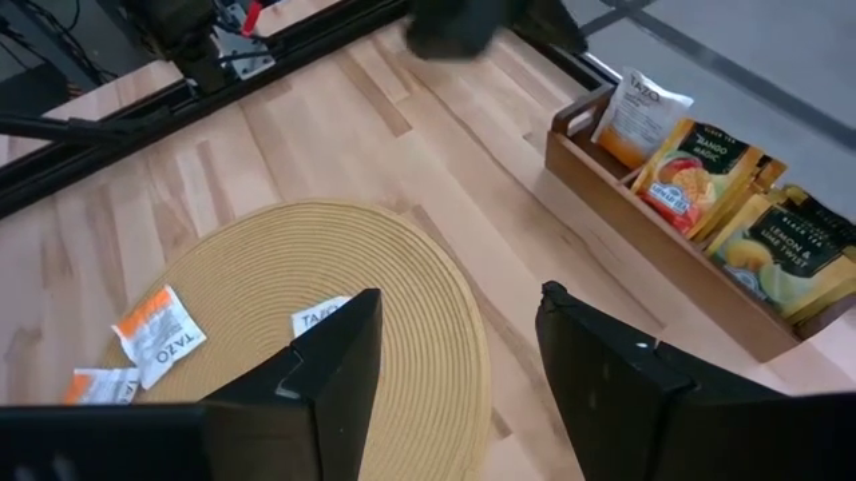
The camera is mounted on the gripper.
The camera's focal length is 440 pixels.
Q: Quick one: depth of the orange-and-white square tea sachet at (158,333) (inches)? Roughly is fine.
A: It's about 16 inches away.
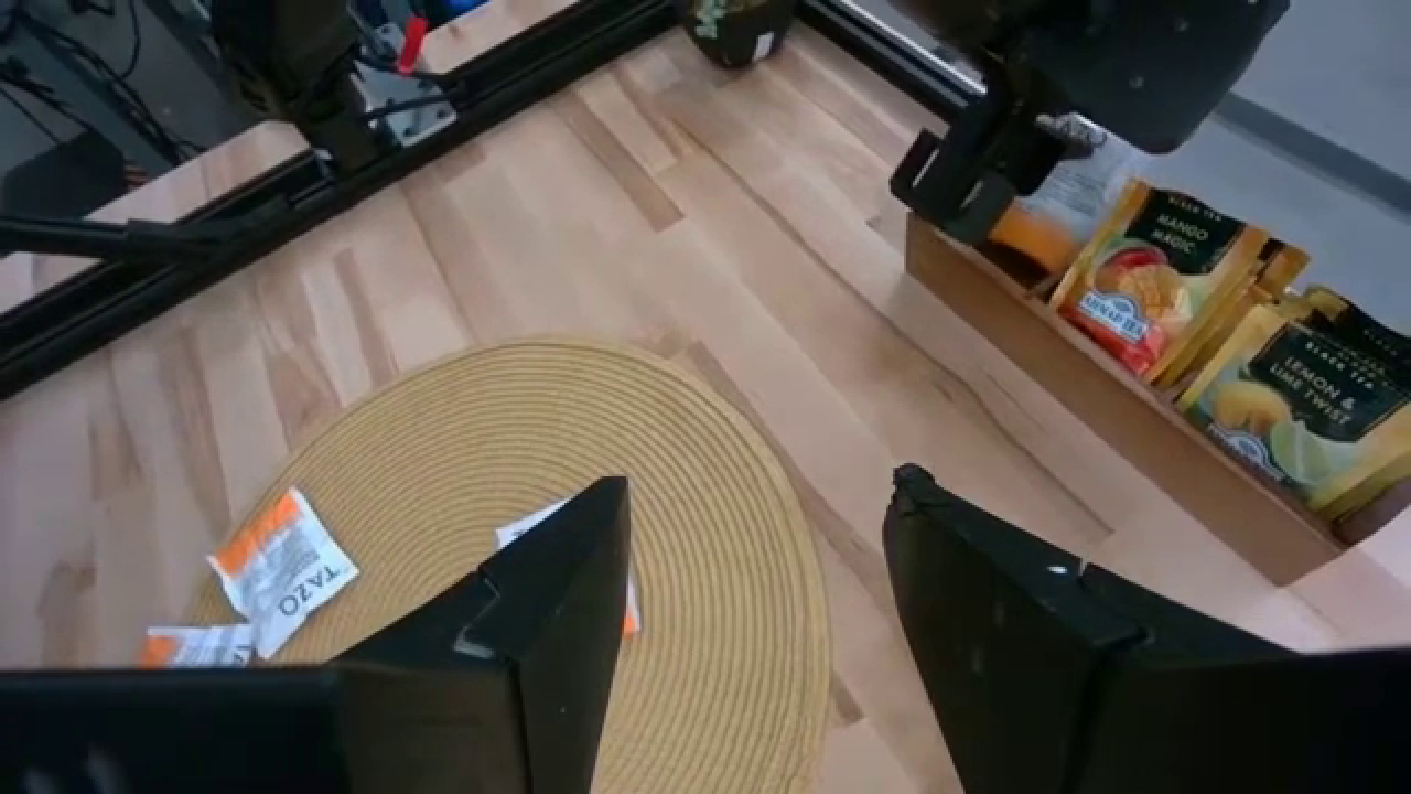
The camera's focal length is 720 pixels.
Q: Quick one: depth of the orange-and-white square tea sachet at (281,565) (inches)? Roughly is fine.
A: It's about 16 inches away.
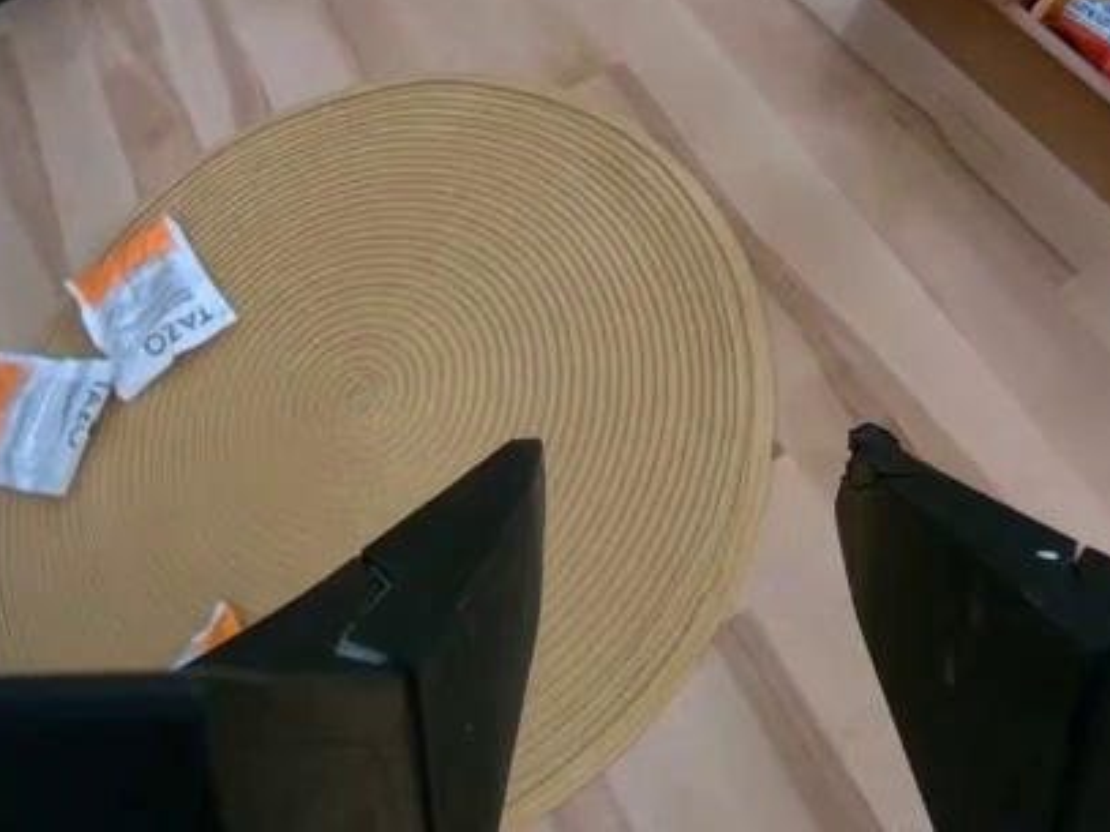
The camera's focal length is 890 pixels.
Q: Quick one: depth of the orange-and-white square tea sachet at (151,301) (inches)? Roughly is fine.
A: It's about 17 inches away.
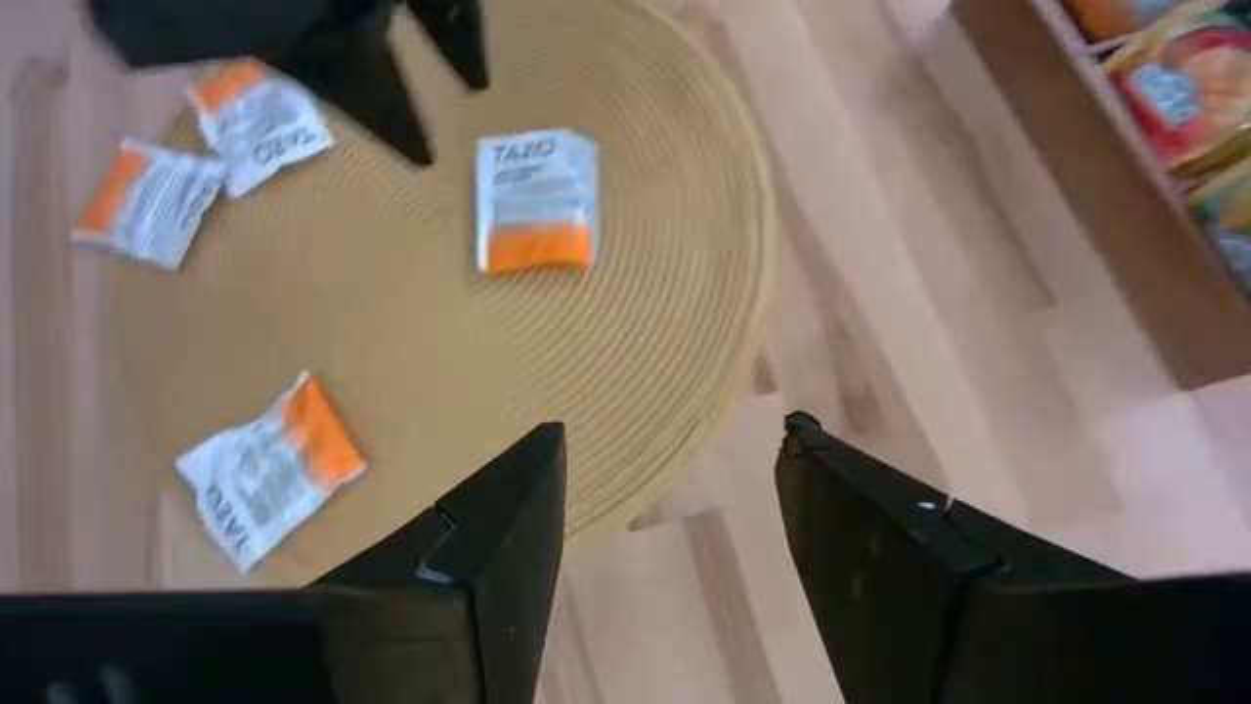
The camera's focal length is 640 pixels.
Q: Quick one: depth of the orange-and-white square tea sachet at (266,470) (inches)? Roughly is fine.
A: It's about 12 inches away.
